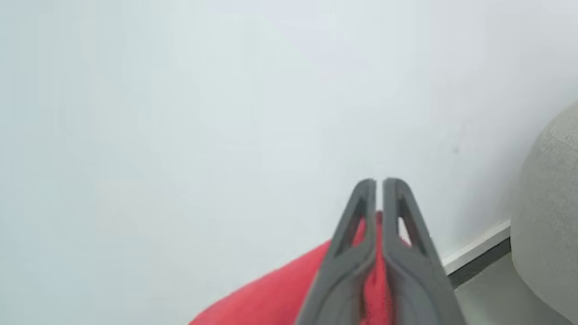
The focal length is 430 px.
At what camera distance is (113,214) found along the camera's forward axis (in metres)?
0.446

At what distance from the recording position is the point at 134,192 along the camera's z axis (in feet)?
1.461

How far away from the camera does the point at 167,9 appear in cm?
40.1

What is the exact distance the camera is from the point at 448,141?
0.573 meters

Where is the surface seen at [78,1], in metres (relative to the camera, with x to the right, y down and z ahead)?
(-0.166, -0.130, 0.377)

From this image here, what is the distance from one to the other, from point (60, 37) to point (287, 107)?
0.682 ft

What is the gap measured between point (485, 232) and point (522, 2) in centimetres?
36.8

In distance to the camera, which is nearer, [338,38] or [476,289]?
[338,38]

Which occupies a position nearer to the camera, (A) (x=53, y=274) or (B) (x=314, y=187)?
(A) (x=53, y=274)

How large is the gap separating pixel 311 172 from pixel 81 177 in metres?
0.231

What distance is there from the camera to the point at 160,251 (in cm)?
47.5

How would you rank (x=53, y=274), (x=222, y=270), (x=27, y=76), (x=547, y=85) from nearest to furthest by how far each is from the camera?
(x=27, y=76) < (x=53, y=274) < (x=222, y=270) < (x=547, y=85)

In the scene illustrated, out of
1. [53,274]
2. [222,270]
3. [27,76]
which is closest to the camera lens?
[27,76]

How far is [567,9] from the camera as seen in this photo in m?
0.571

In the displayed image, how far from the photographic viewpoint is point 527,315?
54.3 centimetres

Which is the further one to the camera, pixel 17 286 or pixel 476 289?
pixel 476 289

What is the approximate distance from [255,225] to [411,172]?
22.2cm

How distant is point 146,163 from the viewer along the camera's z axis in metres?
0.440

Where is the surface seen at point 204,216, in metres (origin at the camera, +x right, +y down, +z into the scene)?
(-0.088, 0.059, 0.480)

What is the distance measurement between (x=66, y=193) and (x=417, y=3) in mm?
416

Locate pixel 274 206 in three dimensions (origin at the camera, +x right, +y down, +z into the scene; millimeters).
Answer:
(-15, 51, 506)

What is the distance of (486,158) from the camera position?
2.009 ft

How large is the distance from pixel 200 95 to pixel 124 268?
19.7 cm
